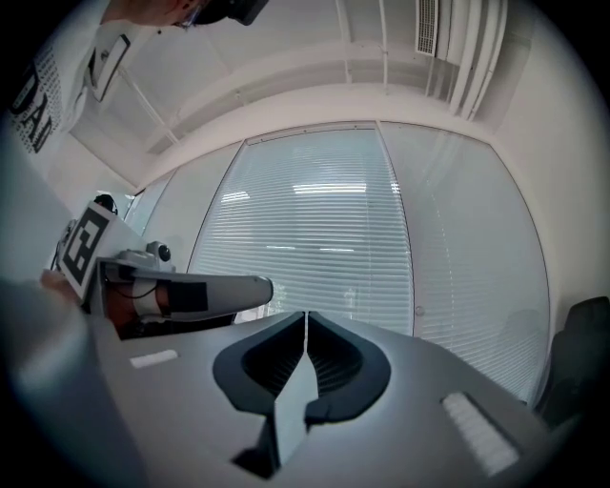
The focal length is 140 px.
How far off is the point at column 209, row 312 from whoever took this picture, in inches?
3.7
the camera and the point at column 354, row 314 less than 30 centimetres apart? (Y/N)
N
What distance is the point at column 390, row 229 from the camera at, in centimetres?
54.0
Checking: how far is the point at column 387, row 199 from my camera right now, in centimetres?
58.6
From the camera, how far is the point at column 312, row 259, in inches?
22.0
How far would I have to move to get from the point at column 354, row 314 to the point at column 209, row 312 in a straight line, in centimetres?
48.5
